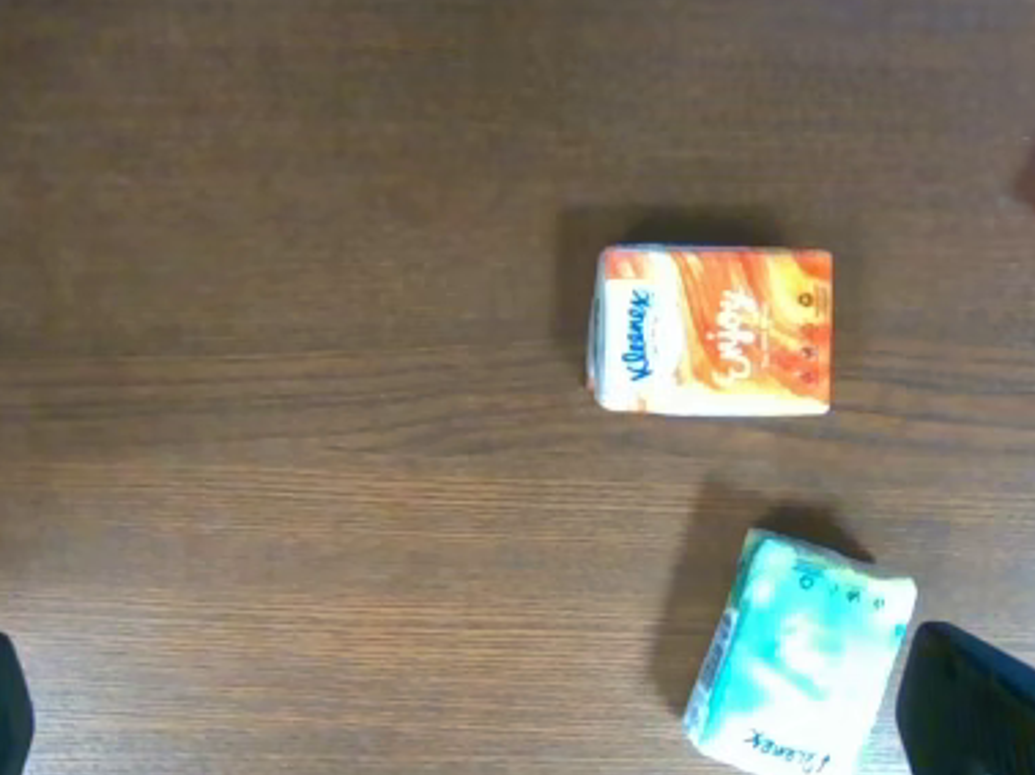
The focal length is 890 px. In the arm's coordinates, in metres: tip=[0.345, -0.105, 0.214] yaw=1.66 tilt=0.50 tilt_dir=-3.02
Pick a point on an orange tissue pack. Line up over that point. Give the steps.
Orange tissue pack: at (707, 316)
Going straight down, the gripper lands at: (476, 484)
Error right in the image ≈ 0.074 m
Error up in the image ≈ 0.058 m
Image right, in the arm's axes = (cos(yaw), sin(yaw)) = (cos(1.66), sin(1.66)) = (-0.089, 0.996)
Image up, in the arm's axes = (-sin(yaw), cos(yaw)) = (-0.996, -0.089)
Move = error right × image right + error up × image up = 0.074 × (-0.089, 0.996) + 0.058 × (-0.996, -0.089) = (-0.064, 0.069) m
Goal = tip + move = (0.345, -0.105) + (-0.064, 0.069) = (0.281, -0.036) m
Length of the move = √((-0.064)² + 0.069²) = 0.094 m
Already lined up (within 0.02 m)? 0.094 ≥ 0.02, so no
